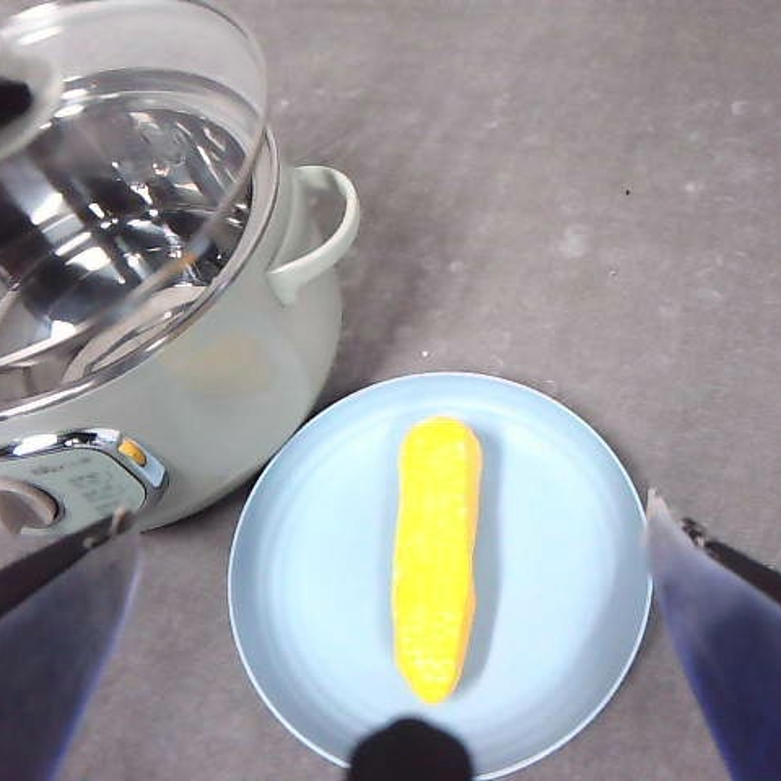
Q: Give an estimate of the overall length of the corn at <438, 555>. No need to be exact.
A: Approximately 13 cm.
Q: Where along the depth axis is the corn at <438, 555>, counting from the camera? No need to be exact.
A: Approximately 33 cm.
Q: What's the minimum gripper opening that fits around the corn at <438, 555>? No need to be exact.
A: Approximately 4 cm.
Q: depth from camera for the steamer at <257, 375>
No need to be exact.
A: Approximately 35 cm.
